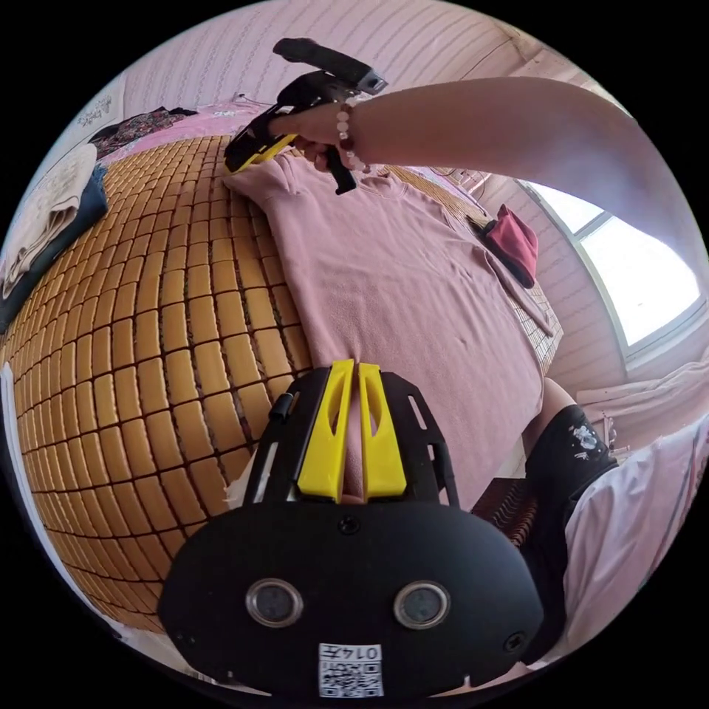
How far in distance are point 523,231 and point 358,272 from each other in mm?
868

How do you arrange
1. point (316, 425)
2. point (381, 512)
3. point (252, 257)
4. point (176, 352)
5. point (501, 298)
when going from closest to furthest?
point (381, 512), point (316, 425), point (176, 352), point (252, 257), point (501, 298)

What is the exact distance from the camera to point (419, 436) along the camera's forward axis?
0.253 ft

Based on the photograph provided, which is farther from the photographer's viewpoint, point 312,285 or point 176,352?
point 312,285

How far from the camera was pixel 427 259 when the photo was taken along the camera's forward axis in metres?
0.296

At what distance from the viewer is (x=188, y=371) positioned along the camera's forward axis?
0.391ft

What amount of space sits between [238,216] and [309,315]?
16.5cm

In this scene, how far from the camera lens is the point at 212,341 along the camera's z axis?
13.4 centimetres

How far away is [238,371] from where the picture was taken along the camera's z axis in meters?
0.136

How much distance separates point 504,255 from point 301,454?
784mm

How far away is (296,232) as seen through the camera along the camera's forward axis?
18.8 centimetres

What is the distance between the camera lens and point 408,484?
2.39 inches

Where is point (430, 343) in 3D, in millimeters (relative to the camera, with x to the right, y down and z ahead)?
(82, -20, 220)

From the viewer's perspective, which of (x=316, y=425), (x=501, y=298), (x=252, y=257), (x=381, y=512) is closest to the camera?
(x=381, y=512)

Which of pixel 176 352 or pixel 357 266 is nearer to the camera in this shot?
pixel 176 352

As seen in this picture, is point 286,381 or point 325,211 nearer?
point 286,381

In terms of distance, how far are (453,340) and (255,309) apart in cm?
22.3

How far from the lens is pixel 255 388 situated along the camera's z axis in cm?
13.7

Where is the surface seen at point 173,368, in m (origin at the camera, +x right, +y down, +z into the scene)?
(-0.132, 0.005, 0.114)

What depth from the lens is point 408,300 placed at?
229 millimetres

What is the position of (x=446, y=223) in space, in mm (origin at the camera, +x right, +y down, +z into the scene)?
(221, -340, 419)

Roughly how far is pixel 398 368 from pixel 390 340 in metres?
0.029

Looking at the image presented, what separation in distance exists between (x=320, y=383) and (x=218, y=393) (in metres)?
0.082
